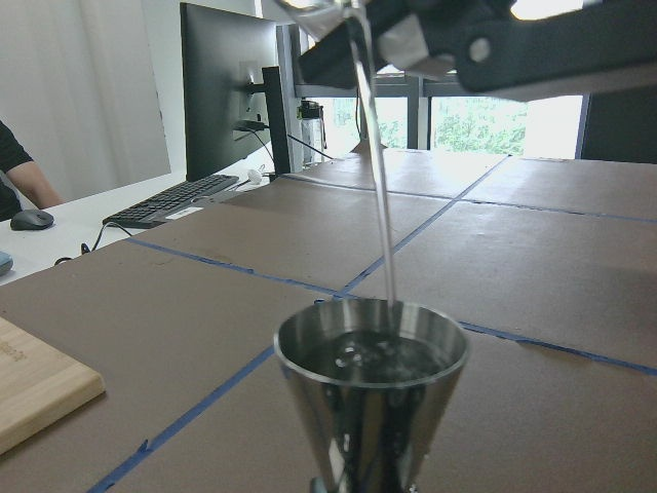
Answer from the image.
[request] How far into the scene is point x=43, y=247, counting from the camera?
[reply] 1027 mm
[request] What's the spatial distance between point x=40, y=283 and point x=439, y=274?
[reply] 505 mm
[request] depth of point x=375, y=448
[reply] 180 mm
